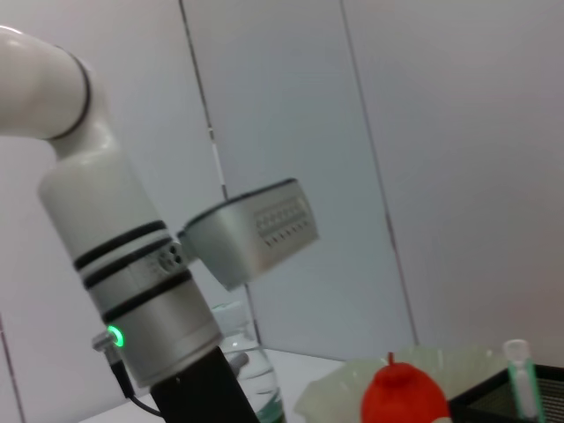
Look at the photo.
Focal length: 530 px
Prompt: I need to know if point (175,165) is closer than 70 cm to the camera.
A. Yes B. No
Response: B

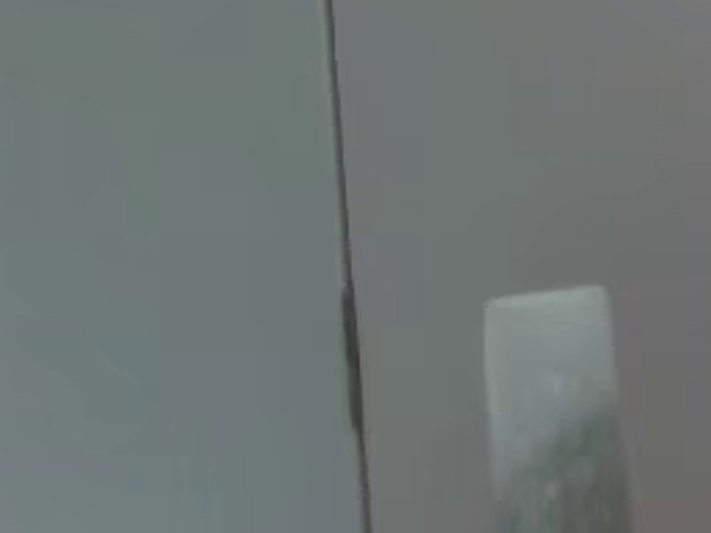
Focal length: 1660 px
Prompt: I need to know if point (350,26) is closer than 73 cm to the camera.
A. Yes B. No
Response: A

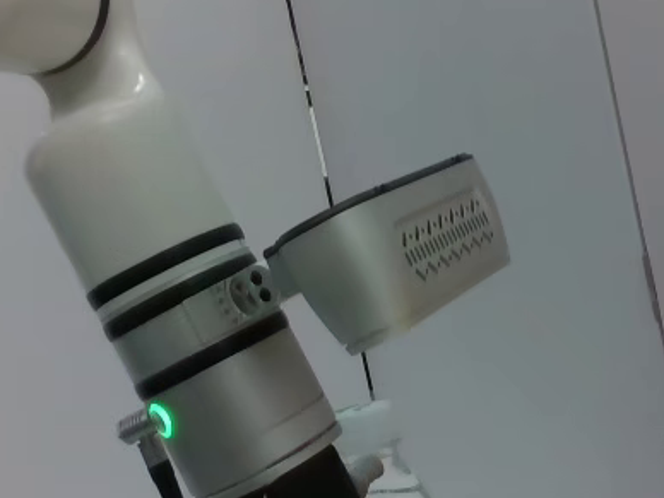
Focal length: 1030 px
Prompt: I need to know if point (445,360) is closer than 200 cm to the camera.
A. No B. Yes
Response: B

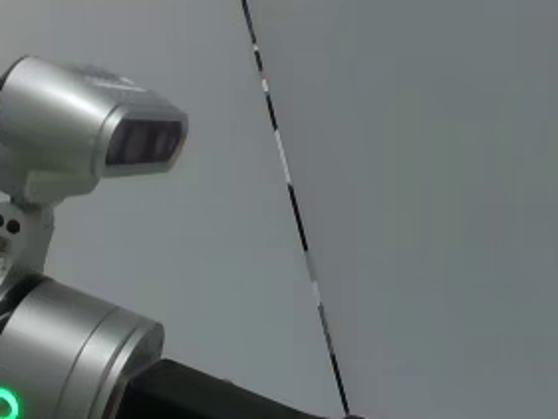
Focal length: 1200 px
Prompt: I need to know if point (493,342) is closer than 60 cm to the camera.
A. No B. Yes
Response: A

